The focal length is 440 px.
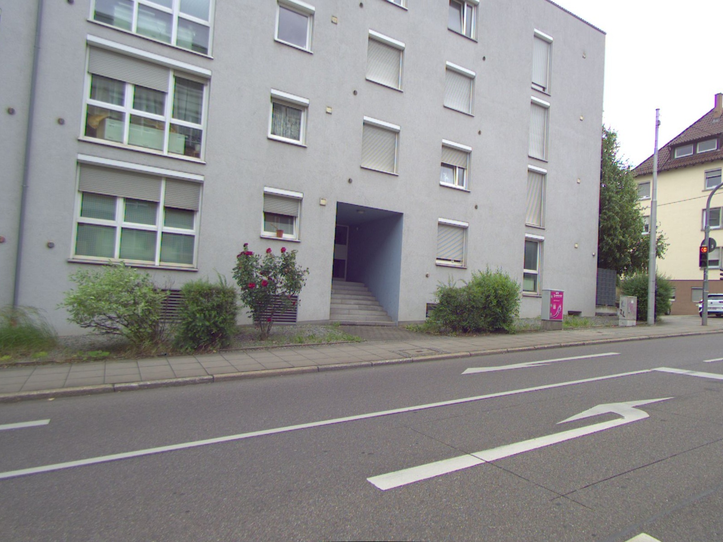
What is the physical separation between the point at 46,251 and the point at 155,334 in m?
3.60

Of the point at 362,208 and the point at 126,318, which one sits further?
the point at 362,208

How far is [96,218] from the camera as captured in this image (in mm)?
10915

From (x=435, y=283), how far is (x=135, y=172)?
9.74 m

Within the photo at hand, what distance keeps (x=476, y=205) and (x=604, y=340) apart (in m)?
6.64

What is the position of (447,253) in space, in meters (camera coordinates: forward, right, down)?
(16.15, 3.14, -0.63)

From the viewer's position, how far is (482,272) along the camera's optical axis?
44.4 feet

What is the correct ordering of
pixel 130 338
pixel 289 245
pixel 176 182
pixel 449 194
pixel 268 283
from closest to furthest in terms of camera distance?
1. pixel 130 338
2. pixel 268 283
3. pixel 176 182
4. pixel 289 245
5. pixel 449 194

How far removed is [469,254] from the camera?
1644 cm

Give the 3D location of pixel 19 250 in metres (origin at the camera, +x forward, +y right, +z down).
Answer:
(10.09, -7.53, -0.43)

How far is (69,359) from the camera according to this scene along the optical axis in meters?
8.26

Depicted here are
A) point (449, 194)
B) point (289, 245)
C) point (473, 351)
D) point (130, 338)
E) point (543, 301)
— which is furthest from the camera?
point (449, 194)

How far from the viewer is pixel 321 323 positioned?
13.1 meters

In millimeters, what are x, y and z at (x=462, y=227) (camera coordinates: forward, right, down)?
(16431, 3758, -1544)

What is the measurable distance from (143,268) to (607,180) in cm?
2040

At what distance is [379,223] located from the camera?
53.0 feet

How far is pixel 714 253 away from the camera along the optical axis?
32347 mm

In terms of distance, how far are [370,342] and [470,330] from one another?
148 inches

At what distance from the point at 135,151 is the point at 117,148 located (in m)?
0.39

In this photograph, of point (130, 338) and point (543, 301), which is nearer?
point (130, 338)

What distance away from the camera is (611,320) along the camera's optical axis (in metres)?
16.5

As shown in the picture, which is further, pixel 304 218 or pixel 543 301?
pixel 543 301

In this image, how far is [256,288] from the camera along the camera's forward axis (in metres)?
10.9
